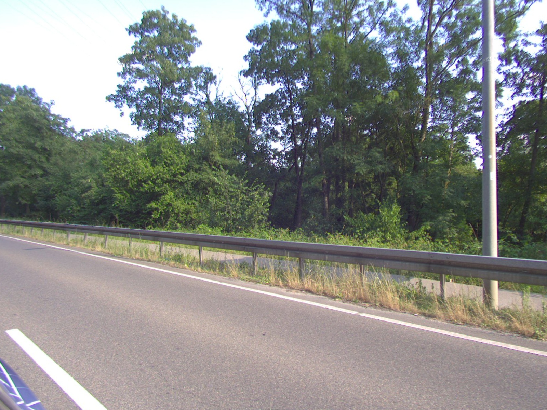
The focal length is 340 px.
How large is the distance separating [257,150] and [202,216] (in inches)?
443

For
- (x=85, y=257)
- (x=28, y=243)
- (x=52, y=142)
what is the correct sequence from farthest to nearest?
(x=52, y=142) → (x=28, y=243) → (x=85, y=257)

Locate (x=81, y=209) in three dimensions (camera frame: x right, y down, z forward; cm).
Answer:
(-1479, 31, 2635)

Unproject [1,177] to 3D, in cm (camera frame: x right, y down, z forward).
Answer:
(-3273, -328, 4134)

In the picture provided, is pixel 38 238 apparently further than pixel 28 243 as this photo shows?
Yes

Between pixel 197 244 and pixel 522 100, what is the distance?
7222 millimetres

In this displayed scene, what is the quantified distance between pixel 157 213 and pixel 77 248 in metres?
4.87

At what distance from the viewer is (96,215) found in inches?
964

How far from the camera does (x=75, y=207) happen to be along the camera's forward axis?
85.4 feet

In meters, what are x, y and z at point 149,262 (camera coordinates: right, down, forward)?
(-3.46, 1.58, 9.59)

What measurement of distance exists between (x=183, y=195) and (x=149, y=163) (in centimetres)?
410

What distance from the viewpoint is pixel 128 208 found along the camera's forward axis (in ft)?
64.9

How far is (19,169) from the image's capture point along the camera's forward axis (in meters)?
35.7

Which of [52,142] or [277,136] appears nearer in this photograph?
[277,136]

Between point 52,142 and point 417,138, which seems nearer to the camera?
point 417,138

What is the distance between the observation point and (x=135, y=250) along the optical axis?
1014 centimetres

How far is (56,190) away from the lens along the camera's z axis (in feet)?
104

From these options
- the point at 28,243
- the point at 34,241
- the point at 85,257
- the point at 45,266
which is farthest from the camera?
the point at 34,241

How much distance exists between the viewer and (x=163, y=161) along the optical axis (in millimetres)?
20053

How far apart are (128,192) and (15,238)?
6241 millimetres

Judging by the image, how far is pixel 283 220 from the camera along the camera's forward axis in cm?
2942

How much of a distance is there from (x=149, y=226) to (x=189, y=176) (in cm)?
443

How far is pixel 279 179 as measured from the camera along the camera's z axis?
80.6 feet
